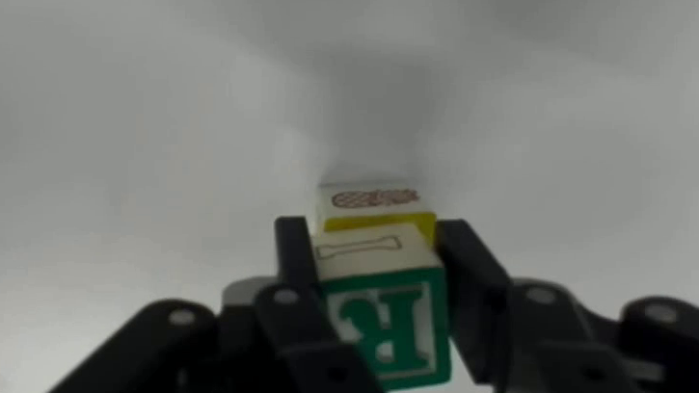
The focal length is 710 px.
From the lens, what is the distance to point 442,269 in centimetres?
15.6

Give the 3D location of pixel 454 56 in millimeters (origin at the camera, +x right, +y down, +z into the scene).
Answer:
(29, -40, 208)

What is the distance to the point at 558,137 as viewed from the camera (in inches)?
8.63

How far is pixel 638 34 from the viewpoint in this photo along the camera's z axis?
8.35 inches

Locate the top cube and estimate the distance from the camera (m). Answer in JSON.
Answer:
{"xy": [393, 331], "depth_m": 0.158}

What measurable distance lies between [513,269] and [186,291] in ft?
0.338

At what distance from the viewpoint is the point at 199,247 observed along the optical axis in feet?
0.714

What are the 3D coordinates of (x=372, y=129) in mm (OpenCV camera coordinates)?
(6, -20, 212)

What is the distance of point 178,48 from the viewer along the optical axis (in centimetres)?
19.8

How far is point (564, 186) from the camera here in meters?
0.224

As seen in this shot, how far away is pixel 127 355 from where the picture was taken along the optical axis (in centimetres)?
10.7

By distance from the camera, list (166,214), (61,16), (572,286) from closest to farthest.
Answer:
(61,16) < (166,214) < (572,286)

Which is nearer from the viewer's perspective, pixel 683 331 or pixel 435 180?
pixel 683 331

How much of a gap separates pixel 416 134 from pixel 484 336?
0.085m

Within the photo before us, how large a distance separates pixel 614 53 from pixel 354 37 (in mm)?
74

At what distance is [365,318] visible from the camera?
157mm

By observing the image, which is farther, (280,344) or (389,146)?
(389,146)

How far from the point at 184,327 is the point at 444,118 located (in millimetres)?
122
